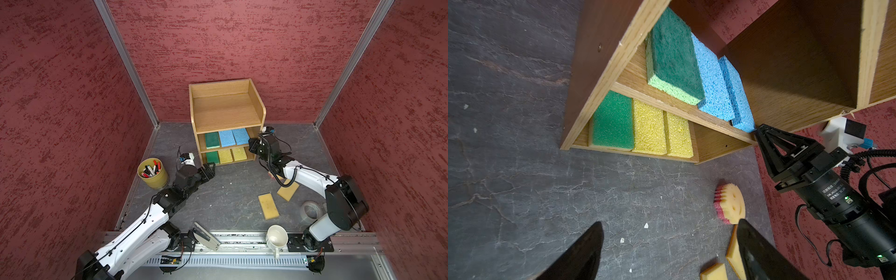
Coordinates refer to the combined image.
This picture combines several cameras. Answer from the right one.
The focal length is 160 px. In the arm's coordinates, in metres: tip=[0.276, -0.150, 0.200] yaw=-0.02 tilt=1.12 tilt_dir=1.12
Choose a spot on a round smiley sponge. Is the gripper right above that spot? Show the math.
Round smiley sponge: pixel (732, 203)
Spot straight below the gripper: (577, 231)
Error right in the image ≈ 0.363 m
Error up in the image ≈ 0.060 m
Image right, in the arm's axes = (cos(yaw), sin(yaw)) = (cos(-0.02), sin(-0.02)) = (1.000, -0.020)
Image up, in the arm's axes = (-sin(yaw), cos(yaw)) = (0.020, 1.000)
Move = error right × image right + error up × image up = 0.363 × (1.000, -0.020) + 0.060 × (0.020, 1.000) = (0.364, 0.053) m
Goal = tip + move = (0.276, -0.150) + (0.364, 0.053) = (0.640, -0.097) m
Length of the move = √(0.364² + 0.053²) = 0.368 m
Lined up (within 0.02 m)? 0.368 ≥ 0.02, so no
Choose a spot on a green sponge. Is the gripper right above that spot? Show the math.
Green sponge: pixel (613, 122)
Spot straight below the gripper: (577, 231)
Error right in the image ≈ 0.006 m
Error up in the image ≈ 0.152 m
Image right, in the arm's axes = (cos(yaw), sin(yaw)) = (cos(-0.02), sin(-0.02)) = (1.000, -0.020)
Image up, in the arm's axes = (-sin(yaw), cos(yaw)) = (0.020, 1.000)
Move = error right × image right + error up × image up = 0.006 × (1.000, -0.020) + 0.152 × (0.020, 1.000) = (0.009, 0.152) m
Goal = tip + move = (0.276, -0.150) + (0.009, 0.152) = (0.285, 0.002) m
Length of the move = √(0.009² + 0.152²) = 0.152 m
Lined up (within 0.02 m)? 0.152 ≥ 0.02, so no
